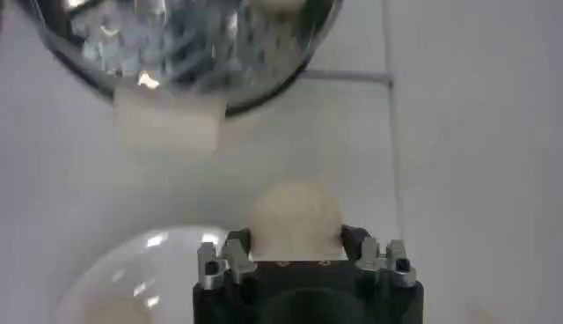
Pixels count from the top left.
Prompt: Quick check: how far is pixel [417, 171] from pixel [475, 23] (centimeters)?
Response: 22.6 cm

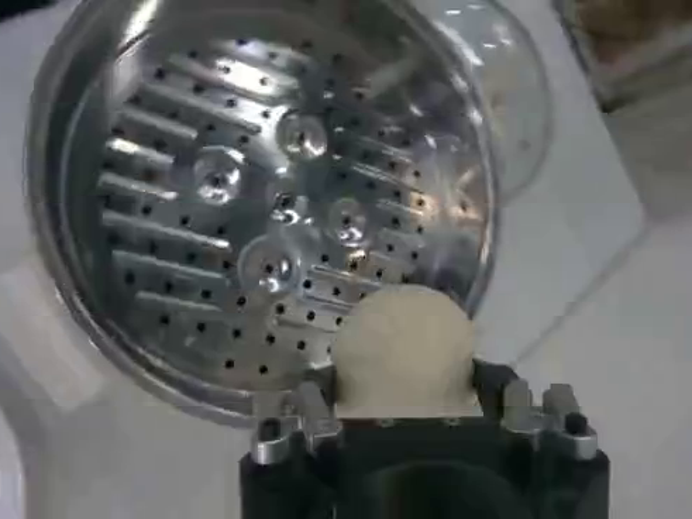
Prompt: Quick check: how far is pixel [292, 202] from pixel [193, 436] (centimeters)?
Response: 26.0 cm

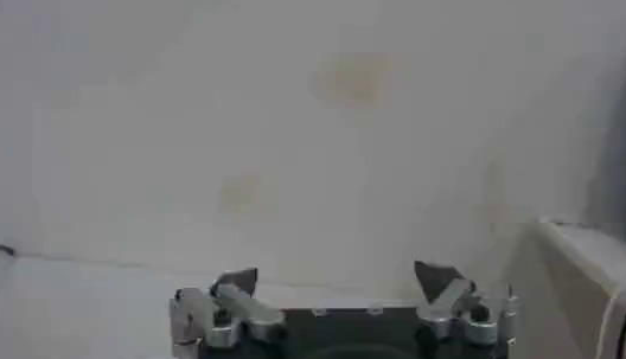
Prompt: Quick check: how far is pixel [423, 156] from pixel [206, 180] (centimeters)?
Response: 33.3 cm

